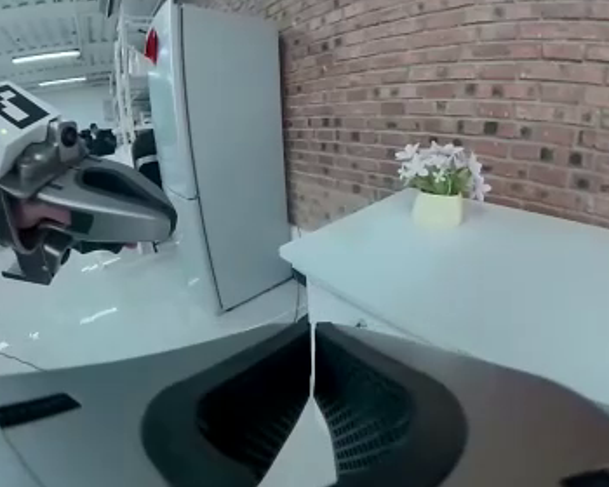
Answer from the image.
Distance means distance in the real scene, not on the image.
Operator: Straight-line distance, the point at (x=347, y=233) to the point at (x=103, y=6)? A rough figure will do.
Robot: Just about 417 centimetres.
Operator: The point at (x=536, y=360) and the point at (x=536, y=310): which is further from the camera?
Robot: The point at (x=536, y=310), it's more distant.
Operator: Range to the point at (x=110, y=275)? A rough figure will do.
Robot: Close to 180 centimetres.
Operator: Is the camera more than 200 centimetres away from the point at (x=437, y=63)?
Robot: No
